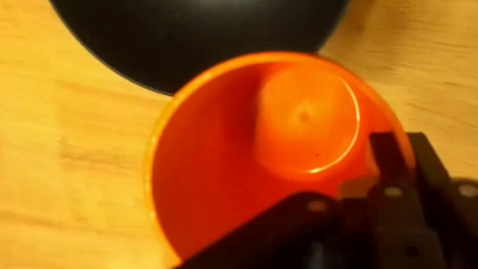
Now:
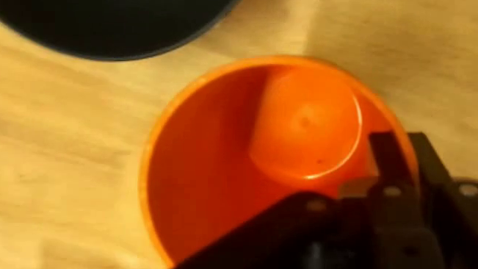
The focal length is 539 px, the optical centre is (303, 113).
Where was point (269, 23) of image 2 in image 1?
[347, 37]
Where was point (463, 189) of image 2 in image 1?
on the gripper
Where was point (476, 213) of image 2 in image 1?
on the gripper
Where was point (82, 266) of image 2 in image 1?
out of view
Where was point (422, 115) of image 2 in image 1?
out of view
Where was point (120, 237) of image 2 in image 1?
hidden
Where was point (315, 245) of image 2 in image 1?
on the gripper
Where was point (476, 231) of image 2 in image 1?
on the gripper
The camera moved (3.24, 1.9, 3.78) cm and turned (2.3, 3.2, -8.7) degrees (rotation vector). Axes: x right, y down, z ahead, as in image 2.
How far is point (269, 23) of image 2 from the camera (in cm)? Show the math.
In image 1: (347, 37)
Lens distortion: small
Without the rotation = (347, 37) rotated by (-2.3, -3.2, 8.7) degrees = (326, 64)
Parallax in x = 326 - 269 = 57 px
Pixels from centre = 326 - 303 = 23 px
Depth = (focal length × move right - pixels from centre × move ahead) / parallax = (539 × 3.24 - 23 × 3.78) / 57 = (1746.36 - 86.94) / 57 = 1659.42 / 57 = 29.1 cm
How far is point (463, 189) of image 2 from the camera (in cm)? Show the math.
In image 1: it moves with the camera, so can't triangulate
Estimated depth ≈ 13.0 cm
